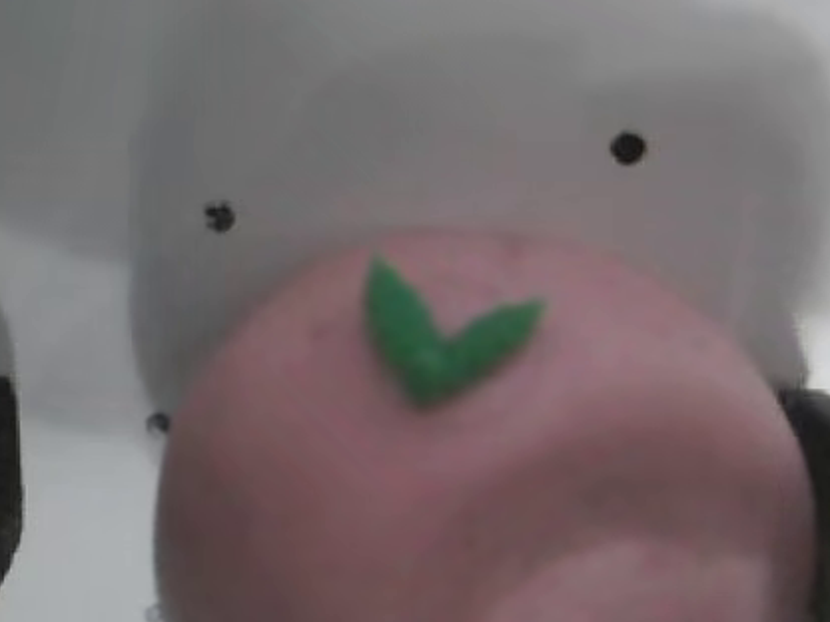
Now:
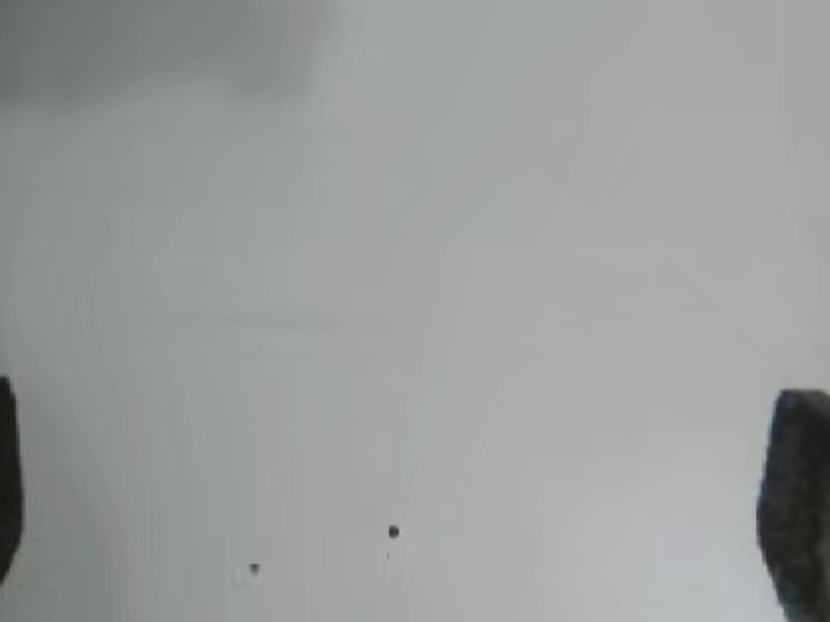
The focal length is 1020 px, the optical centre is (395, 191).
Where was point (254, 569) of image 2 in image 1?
[202, 210]
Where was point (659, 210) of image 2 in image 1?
out of view
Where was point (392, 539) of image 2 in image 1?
[599, 151]
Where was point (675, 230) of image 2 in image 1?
out of view
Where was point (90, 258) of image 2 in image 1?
out of view
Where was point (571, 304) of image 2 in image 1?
out of view
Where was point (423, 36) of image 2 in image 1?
out of view
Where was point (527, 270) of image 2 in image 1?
out of view
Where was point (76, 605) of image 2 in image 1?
out of view
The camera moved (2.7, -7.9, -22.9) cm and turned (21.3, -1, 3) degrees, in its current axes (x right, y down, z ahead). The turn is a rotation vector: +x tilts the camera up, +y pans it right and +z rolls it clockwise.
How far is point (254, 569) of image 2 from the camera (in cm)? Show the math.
Same point in image 1: (202, 210)
Lens distortion: small
Corrected for the turn = (202, 210) rotated by (-21.3, 1, -3) degrees = (217, 621)
Parallax in y = 621 - 569 = 52 px
Pixels from centre = 621 - 191 = 430 px
Depth = (focal length * move down - pixels from centre * move ahead) / parallax = (1020 * (-7.9) - 430 * (-22.9)) / 52 = (-8058 - (-9847)) / 52 = 1789 / 52 = 34.4 cm
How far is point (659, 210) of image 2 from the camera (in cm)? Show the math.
Same point in image 1: out of view, so can't triangulate
Depth by eye ~ 34.7 cm
